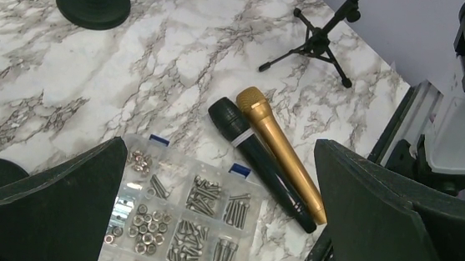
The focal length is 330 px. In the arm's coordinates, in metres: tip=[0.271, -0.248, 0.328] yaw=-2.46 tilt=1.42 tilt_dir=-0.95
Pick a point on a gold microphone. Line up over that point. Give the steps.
Gold microphone: at (253, 103)
Spot straight below the gripper: (141, 241)
Gap right in the picture ≈ 0.133 m
Gap up in the picture ≈ 0.197 m
Picture right, in the arm's axes = (cos(yaw), sin(yaw)) = (cos(-2.46), sin(-2.46)) = (-0.777, -0.630)
Picture up, in the arm's axes = (-sin(yaw), cos(yaw)) = (0.630, -0.777)
Move = gap right · picture right + gap up · picture up = 0.133 · (-0.777, -0.630) + 0.197 · (0.630, -0.777) = (0.021, -0.237) m
Target = tip + move = (0.271, -0.248) + (0.021, -0.237) = (0.292, -0.485) m
Distance to move = √(0.021² + (-0.237)²) = 0.238 m
Lined up already (within 0.02 m)? 0.238 ≥ 0.02, so no
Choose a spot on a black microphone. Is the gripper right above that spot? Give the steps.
Black microphone: at (229, 120)
Spot straight below the gripper: (141, 241)
Gap right in the picture ≈ 0.097 m
Gap up in the picture ≈ 0.166 m
Picture right, in the arm's axes = (cos(yaw), sin(yaw)) = (cos(-2.46), sin(-2.46)) = (-0.777, -0.630)
Picture up, in the arm's axes = (-sin(yaw), cos(yaw)) = (0.630, -0.777)
Move = gap right · picture right + gap up · picture up = 0.097 · (-0.777, -0.630) + 0.166 · (0.630, -0.777) = (0.029, -0.190) m
Target = tip + move = (0.271, -0.248) + (0.029, -0.190) = (0.300, -0.438) m
Distance to move = √(0.029² + (-0.190)²) = 0.192 m
Lined up (within 0.02 m)? 0.192 ≥ 0.02, so no
